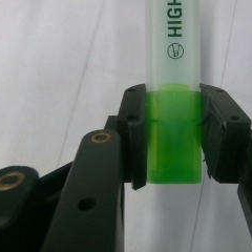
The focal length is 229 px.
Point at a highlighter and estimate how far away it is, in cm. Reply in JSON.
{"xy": [175, 130], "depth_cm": 9.0}
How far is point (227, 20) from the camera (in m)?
0.147
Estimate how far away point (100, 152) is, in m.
0.069
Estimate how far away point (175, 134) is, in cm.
9.0
